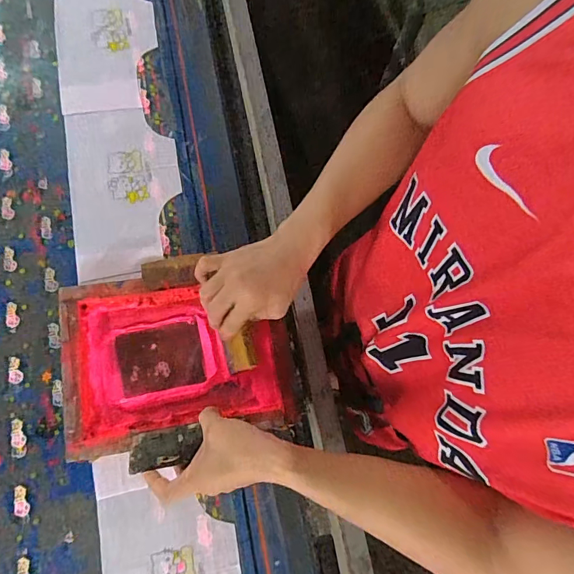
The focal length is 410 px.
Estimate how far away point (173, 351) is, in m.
0.480
